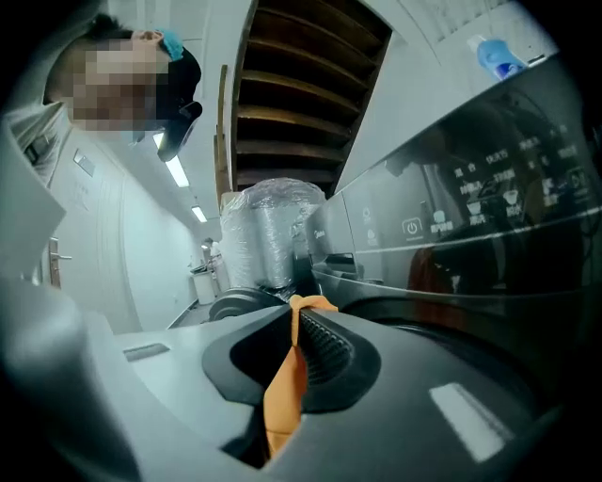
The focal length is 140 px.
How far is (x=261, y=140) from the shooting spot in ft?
3.435

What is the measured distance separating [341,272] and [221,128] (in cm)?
160.1

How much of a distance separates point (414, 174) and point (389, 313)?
0.530 ft

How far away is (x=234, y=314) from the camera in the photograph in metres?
0.361

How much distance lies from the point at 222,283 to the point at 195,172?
2.528 meters

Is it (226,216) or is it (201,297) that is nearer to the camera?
(226,216)

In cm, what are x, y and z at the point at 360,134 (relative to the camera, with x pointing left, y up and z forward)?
(-62.4, 105.9, 117.9)

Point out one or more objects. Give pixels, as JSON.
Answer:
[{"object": "cloth", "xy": [285, 386]}]

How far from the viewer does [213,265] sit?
3106 millimetres

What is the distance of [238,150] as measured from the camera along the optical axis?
3.145 feet

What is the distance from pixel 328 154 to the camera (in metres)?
1.347

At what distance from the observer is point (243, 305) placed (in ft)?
1.161

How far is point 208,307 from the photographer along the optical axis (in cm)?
254.3

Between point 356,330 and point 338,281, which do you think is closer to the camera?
point 356,330

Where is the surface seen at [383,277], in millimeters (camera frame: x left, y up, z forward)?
(-96, -43, 145)

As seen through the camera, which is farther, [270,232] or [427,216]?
[270,232]

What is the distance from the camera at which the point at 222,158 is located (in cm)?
130.4

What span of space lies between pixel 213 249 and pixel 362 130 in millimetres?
3670
